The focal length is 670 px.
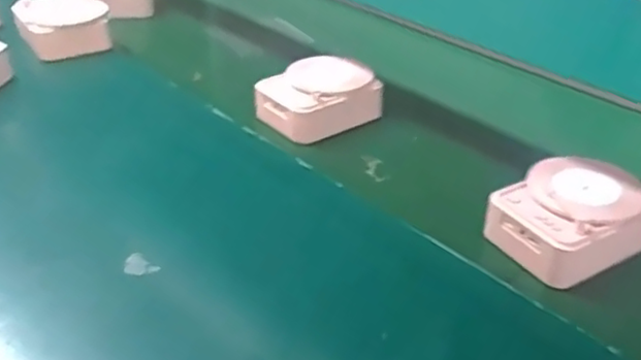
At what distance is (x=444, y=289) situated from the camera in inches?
21.23

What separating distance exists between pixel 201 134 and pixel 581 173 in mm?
390

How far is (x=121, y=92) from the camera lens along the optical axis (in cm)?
83.8

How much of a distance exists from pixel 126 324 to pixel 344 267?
0.570 ft

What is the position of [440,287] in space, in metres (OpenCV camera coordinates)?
(0.098, 0.088, 0.542)

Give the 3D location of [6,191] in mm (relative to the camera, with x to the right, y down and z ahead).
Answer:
(-304, 11, 672)

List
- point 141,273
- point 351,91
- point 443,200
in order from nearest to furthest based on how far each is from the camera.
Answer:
point 141,273, point 443,200, point 351,91

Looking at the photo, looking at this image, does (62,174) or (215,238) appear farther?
(62,174)

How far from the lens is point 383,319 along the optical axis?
0.51 meters

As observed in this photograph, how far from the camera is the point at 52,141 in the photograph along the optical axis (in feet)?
2.47

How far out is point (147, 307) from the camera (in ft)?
1.72

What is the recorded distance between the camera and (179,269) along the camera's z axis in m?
0.56

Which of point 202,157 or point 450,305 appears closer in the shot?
point 450,305

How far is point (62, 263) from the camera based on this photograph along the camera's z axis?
1.868 ft

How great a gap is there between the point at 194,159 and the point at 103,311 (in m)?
0.20

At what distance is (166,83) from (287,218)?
341 mm

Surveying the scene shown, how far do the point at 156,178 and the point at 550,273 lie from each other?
14.72 inches

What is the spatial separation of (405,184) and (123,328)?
310mm

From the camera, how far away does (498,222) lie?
0.58 meters

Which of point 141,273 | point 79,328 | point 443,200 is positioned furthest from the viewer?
point 443,200

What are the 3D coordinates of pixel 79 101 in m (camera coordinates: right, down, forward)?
(-0.292, -0.096, 0.835)

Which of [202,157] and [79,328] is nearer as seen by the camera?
[79,328]

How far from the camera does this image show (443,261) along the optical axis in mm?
568
